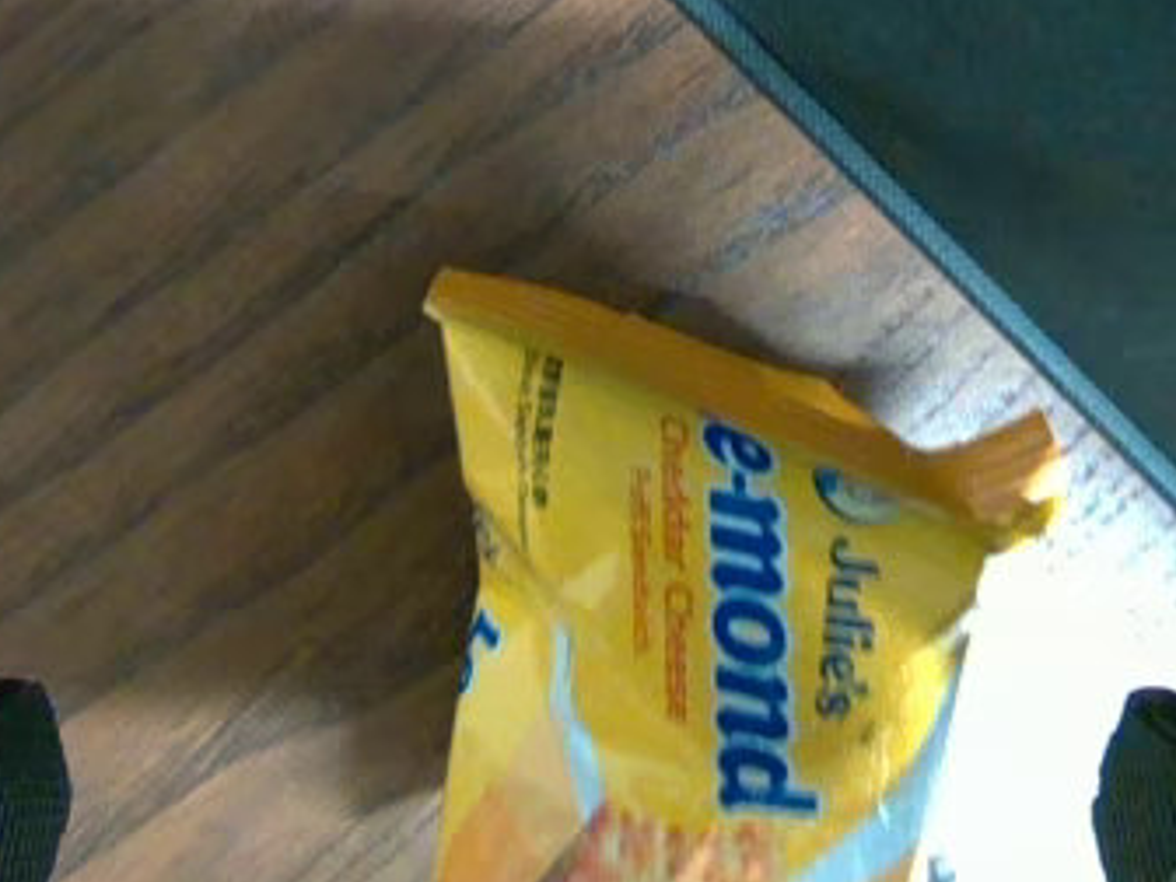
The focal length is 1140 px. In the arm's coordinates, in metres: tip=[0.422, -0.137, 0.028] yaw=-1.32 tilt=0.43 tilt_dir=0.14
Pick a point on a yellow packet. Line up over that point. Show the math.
Yellow packet: pixel (729, 551)
Going straight down, the gripper lands at: (559, 731)
Error right in the image ≈ 0.013 m
Error up in the image ≈ 0.016 m
Image right, in the arm's axes = (cos(yaw), sin(yaw)) = (cos(-1.32), sin(-1.32)) = (0.248, -0.969)
Image up, in the arm's axes = (-sin(yaw), cos(yaw)) = (0.969, 0.248)
Move = error right × image right + error up × image up = 0.013 × (0.248, -0.969) + 0.016 × (0.969, 0.248) = (0.019, -0.009) m
Target = tip + move = (0.422, -0.137) + (0.019, -0.009) = (0.441, -0.146) m
Length of the move = √(0.019² + (-0.009)²) = 0.021 m
Already lined up (within 0.02 m)? 0.021 ≥ 0.02, so no
